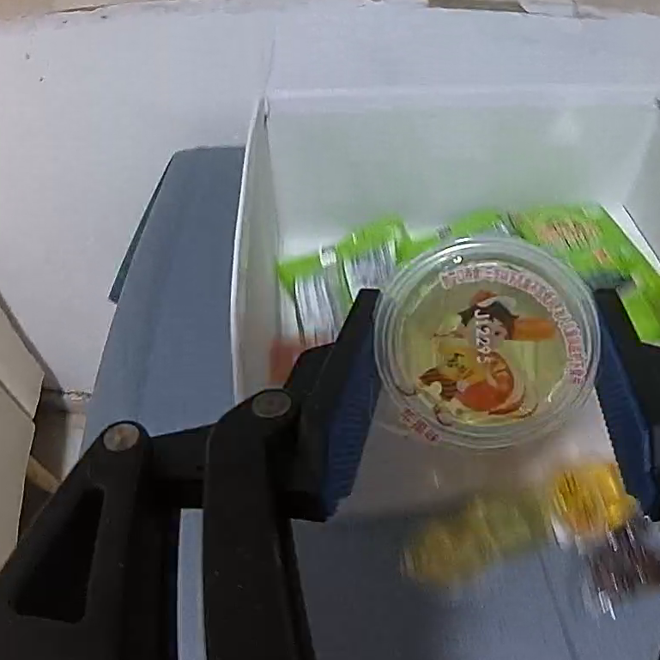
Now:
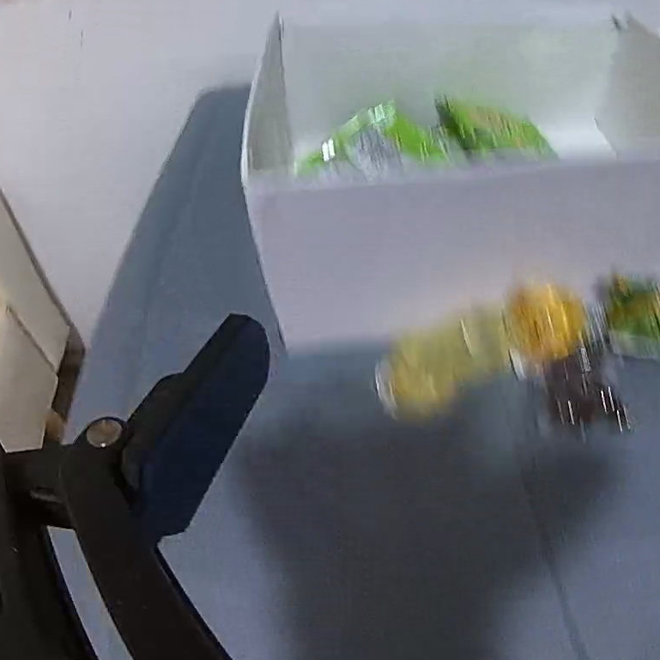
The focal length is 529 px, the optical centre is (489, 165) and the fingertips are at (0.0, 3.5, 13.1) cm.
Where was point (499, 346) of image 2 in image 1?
[540, 517]
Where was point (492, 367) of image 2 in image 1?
[532, 539]
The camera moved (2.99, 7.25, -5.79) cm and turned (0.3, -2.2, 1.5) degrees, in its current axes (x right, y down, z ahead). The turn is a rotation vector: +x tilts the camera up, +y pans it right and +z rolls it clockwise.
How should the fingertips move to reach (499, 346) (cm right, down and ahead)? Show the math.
In image 1: (540, 517)
Lens distortion: too large to triangulate
Depth by eye ~ 26.6 cm
Right of the camera ~ 0.6 cm
Down from the camera ~ 9.5 cm
Offset = (right, down, depth) - fingertips = (0.6, 9.5, 26.6) - (0.0, 3.5, 13.1) = (0.6, 6.0, 13.5) cm
Between the fingers? no
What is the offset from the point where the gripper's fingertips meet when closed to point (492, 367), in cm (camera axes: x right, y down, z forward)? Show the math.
In image 1: (532, 539)
Lens distortion: too large to triangulate
Depth by eye ~ 26.4 cm
Right of the camera ~ 0.2 cm
Down from the camera ~ 10.6 cm
Offset = (right, down, depth) - fingertips = (0.2, 10.6, 26.4) - (0.0, 3.5, 13.1) = (0.2, 7.1, 13.3) cm
Between the fingers? no
